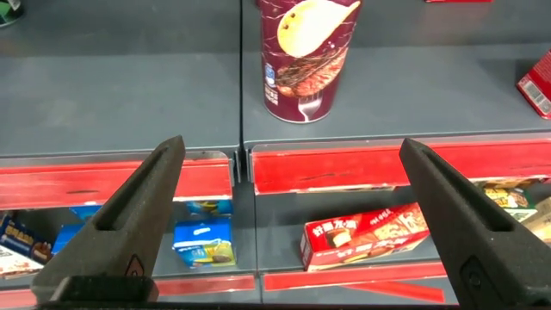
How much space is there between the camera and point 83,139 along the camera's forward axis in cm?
24.0

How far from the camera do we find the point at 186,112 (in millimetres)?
262

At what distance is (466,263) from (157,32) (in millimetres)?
380

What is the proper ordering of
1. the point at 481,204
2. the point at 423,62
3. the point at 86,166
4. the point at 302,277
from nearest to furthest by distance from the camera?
the point at 481,204 < the point at 86,166 < the point at 423,62 < the point at 302,277

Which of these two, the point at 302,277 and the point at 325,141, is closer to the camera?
the point at 325,141

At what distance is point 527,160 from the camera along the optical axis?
0.782ft

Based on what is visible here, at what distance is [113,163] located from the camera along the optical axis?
22.4 centimetres

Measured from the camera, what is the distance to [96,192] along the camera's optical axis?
0.23 meters

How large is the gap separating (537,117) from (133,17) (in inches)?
18.05

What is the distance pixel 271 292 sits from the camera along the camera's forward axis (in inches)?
21.79

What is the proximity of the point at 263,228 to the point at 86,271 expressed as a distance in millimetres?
525

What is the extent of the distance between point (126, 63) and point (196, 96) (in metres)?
0.10

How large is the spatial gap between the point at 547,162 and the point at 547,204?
0.35 m

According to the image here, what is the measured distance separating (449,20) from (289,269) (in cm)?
46.3

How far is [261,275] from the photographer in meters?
0.53

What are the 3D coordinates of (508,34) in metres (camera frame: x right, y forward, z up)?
(0.268, 0.318, 0.138)

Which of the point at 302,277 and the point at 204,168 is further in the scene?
the point at 302,277

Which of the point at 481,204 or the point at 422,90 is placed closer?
the point at 481,204

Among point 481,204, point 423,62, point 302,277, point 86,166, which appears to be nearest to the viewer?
point 481,204

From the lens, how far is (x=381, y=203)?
60.0 centimetres

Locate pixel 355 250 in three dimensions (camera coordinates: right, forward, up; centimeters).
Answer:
(13.7, 47.5, -16.3)

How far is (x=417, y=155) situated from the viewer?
10.9 centimetres

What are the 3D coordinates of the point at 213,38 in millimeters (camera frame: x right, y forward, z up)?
(-74, 336, 139)
